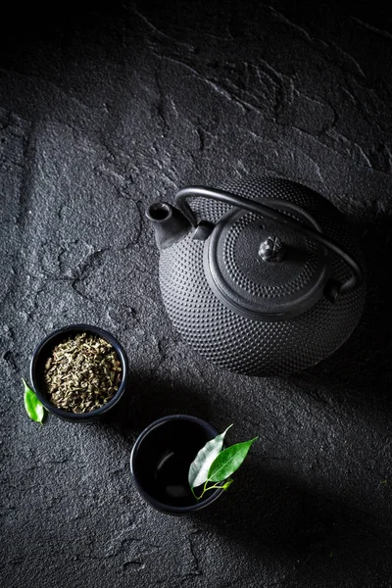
- the depth at the teapot handle @ column 279, row 220 (cm)? Tell me briefly.
- That's 65.0 cm.
- How far is the cast iron teapot @ column 258, row 273 from me, looking through this camera (cm)? Tell me briefly.
- 69.9 cm.
- Estimate the camera's range to the green tea leaf @ column 205, row 461. In cm, please. Tell me briefly.
- Roughly 72.2 cm from the viewpoint.
- What is the true 3D distance from the teapot handle @ column 279, row 220 to the green tea leaf @ column 205, row 461 (cm)? Tell me briefly.
- Somewhere around 19.5 cm.
- How far away does the black ceramic bowl @ column 171, row 463 sit from the point where this was shot (cm)? Tell me briefly.
- Around 78.2 cm.
